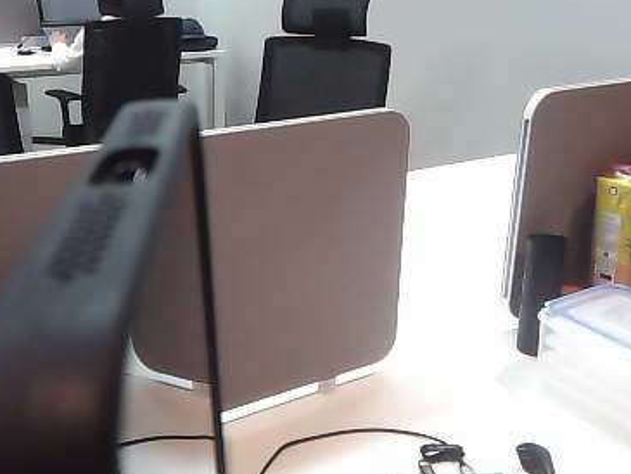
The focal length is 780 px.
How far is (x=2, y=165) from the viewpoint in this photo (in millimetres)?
671

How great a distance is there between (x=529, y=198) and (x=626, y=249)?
150mm

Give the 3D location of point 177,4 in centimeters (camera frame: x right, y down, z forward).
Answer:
(-89.6, -151.3, 500.1)

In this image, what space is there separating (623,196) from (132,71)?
2638 millimetres

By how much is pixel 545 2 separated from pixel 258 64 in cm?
209.6

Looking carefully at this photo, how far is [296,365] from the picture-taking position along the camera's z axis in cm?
94.2

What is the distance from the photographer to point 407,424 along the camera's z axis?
93.6 centimetres

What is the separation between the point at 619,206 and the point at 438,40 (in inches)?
93.47

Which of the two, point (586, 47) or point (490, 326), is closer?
point (490, 326)

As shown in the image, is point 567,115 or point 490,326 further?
point 490,326

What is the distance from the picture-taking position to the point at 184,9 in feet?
16.55

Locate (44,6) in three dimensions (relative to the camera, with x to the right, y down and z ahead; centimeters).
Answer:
(-149.1, -127.1, 418.1)

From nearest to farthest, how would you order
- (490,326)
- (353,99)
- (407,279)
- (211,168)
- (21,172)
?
(21,172) < (211,168) < (490,326) < (407,279) < (353,99)

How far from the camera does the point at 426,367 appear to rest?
3.489ft

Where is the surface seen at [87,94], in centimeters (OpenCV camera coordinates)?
(-97.9, -61.3, 328.5)

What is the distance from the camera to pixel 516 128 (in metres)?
3.06

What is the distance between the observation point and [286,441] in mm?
891

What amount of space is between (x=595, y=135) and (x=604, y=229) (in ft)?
0.42

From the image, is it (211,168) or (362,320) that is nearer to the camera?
(211,168)

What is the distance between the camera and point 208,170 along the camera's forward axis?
2.606ft

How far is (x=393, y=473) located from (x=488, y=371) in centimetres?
26.5

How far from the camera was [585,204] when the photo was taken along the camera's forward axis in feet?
3.74

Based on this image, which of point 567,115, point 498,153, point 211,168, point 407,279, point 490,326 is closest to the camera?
point 211,168
